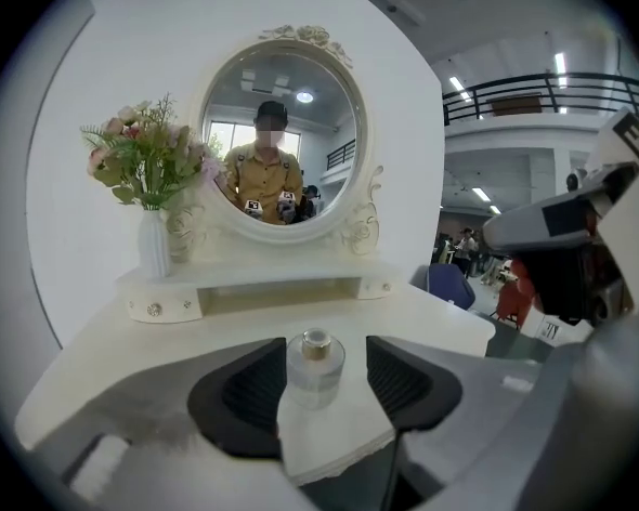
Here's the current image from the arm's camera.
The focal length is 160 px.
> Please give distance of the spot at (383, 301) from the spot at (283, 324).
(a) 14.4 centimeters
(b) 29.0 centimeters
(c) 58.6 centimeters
b
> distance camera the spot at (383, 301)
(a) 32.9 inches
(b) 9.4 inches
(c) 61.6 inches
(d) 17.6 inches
d
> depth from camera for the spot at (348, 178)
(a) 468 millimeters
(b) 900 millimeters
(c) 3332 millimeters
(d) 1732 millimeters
a
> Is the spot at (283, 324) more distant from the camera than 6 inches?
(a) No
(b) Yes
b
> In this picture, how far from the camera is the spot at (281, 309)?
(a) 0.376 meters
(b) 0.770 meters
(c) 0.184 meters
a
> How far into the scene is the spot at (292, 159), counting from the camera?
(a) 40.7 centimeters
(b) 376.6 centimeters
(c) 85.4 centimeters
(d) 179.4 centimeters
a
